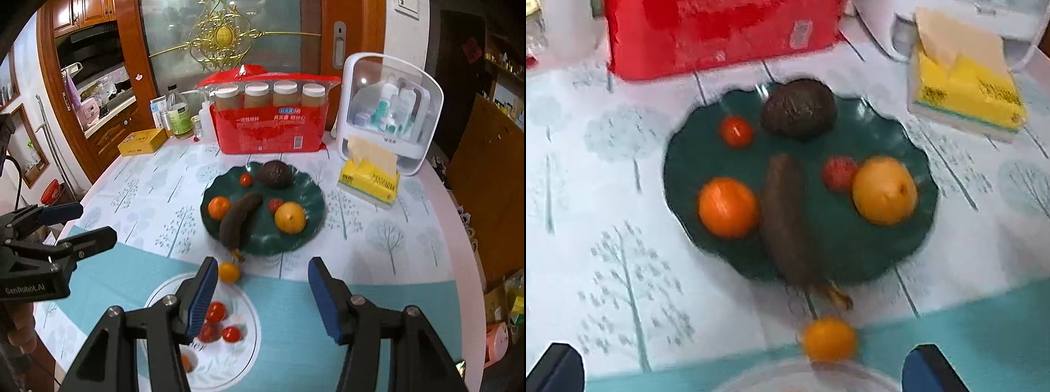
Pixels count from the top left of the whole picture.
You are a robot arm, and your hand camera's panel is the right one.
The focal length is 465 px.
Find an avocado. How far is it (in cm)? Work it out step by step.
Position in the image: (799, 108)
Opposite edges: (765, 100), (836, 117)
Apparent span = √((836 - 765)² + (117 - 100)²) = 73 px
Actual span ≈ 6.9 cm
Distance from the camera = focal length · actual span / apparent span = 465 · 6.9 / 73 = 44.0 cm
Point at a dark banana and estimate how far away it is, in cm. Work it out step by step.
Position in the image: (793, 222)
Opposite edges: (765, 249), (812, 230)
Apparent span = √((812 - 765)² + (249 - 230)²) = 51 px
Actual span ≈ 3.7 cm
Distance from the camera = focal length · actual span / apparent span = 465 · 3.7 / 51 = 33.7 cm
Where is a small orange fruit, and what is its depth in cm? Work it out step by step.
Position in the image: (829, 339)
Opposite edges: (800, 340), (859, 340)
Apparent span = 859 - 800 = 59 px
Actual span ≈ 4.0 cm
Distance from the camera = focal length · actual span / apparent span = 465 · 4.0 / 59 = 31.5 cm
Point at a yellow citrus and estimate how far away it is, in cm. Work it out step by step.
Position in the image: (884, 189)
Opposite edges: (859, 166), (909, 217)
Apparent span = √((909 - 859)² + (217 - 166)²) = 71 px
Actual span ≈ 5.8 cm
Distance from the camera = focal length · actual span / apparent span = 465 · 5.8 / 71 = 38.0 cm
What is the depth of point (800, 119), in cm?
41.0
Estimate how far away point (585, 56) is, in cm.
52.8
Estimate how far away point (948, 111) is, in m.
0.465
